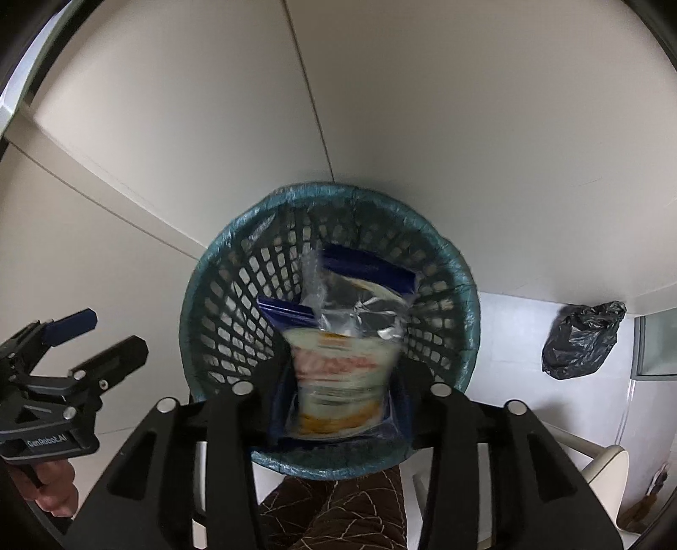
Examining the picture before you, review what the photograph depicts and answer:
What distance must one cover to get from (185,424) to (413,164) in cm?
24.0

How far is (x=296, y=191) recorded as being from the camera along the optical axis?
0.25m

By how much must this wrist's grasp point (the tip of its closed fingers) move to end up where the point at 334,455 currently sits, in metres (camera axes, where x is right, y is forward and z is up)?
(-0.009, 0.072, -0.127)

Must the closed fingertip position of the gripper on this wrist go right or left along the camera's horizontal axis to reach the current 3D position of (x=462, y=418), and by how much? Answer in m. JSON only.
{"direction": "right", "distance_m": 0.034}

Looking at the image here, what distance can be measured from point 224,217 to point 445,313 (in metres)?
0.39

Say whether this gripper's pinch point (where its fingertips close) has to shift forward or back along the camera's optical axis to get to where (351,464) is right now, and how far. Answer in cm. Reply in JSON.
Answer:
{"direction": "forward", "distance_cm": 5.2}

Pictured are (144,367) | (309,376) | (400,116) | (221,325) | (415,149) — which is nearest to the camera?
(309,376)

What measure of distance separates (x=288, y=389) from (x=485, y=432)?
0.07 meters

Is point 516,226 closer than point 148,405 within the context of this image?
Yes

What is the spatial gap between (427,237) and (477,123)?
0.373ft

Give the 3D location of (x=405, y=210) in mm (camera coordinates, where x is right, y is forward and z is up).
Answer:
(58, 236, 64)

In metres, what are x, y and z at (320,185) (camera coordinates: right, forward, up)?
(-0.024, 0.248, 0.091)

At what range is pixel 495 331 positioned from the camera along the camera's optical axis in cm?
67.5

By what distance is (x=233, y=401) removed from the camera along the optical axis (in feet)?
0.23

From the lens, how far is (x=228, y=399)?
0.230ft

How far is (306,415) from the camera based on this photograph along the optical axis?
0.291 ft

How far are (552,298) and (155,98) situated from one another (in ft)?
2.93

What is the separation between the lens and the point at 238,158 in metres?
0.24

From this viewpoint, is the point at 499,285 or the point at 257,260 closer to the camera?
the point at 257,260

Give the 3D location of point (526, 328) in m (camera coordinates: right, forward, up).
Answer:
(0.568, 0.660, -0.157)

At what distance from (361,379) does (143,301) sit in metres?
0.59

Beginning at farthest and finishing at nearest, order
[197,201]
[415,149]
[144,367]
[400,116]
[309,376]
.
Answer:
[144,367] → [197,201] → [415,149] → [400,116] → [309,376]

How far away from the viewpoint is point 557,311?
0.65 m

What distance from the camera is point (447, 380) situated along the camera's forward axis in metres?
0.21

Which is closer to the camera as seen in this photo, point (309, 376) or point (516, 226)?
point (309, 376)

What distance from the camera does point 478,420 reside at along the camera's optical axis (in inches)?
2.68

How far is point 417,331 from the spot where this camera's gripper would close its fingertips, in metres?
0.21
